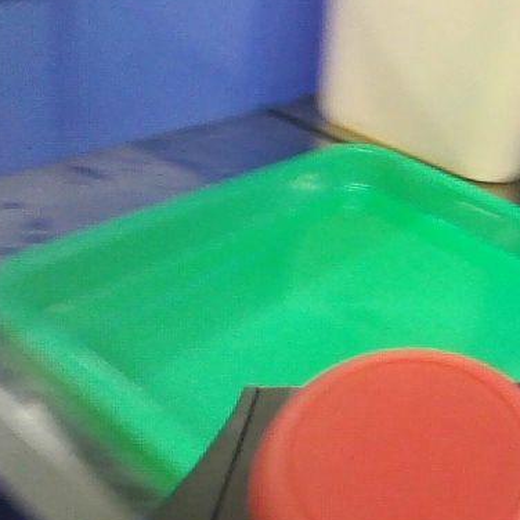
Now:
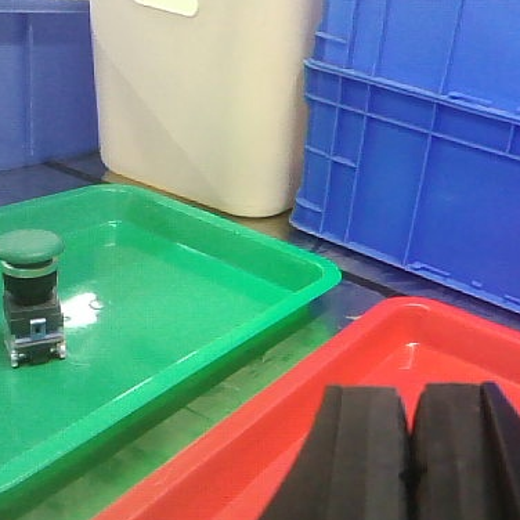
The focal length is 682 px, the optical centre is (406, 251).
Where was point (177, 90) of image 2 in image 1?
[427, 39]
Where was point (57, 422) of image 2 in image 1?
hidden
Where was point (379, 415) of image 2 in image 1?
on the gripper
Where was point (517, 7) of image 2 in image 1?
out of view
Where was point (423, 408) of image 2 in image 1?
on the gripper
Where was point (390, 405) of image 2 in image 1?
on the gripper
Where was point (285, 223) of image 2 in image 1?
out of view
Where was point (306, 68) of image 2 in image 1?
out of view
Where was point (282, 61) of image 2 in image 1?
out of view
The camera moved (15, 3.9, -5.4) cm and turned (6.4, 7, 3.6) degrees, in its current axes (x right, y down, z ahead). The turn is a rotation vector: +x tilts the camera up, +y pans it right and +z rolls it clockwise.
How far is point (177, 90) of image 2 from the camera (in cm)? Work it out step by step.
Same point in image 1: (427, 39)
Lens distortion: small
Without the rotation = (427, 39) rotated by (-6.4, -7, -3.6) degrees = (333, 121)
Shift in x = 333 - 177 = 156 px
Pixels from centre = 333 - 406 = -73 px
Depth = (focal length × move right - pixels from centre × move ahead) / shift = (682 × 15 - (-73) × (-5.4)) / 156 = (10230 - 394.2) / 156 = 9835.8 / 156 = 63.0 cm
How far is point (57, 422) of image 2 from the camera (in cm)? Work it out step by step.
Same point in image 1: hidden, so can't triangulate
Estimated depth ≈ 37.4 cm
